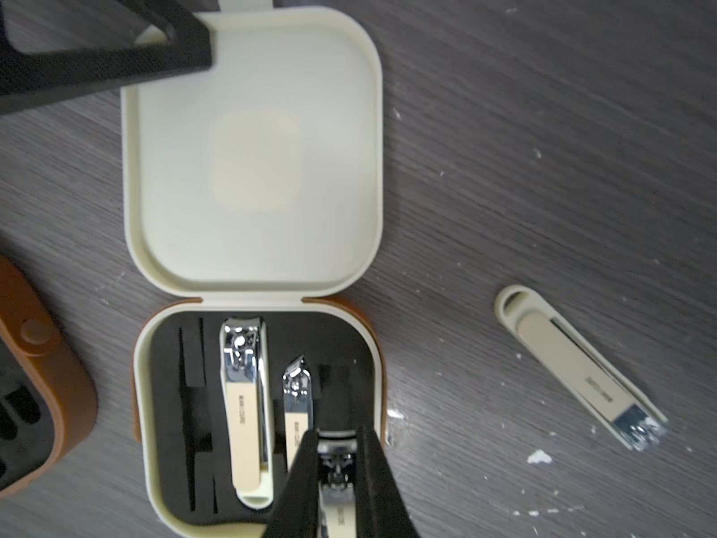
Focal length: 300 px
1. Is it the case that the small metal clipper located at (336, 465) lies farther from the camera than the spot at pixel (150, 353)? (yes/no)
No
